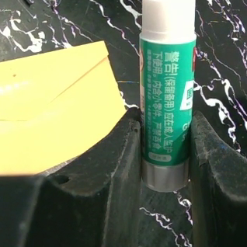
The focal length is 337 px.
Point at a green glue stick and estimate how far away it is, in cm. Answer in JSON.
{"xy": [166, 87], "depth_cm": 11.2}
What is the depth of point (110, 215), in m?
0.061
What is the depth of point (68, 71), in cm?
35.1
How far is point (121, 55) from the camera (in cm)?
40.5
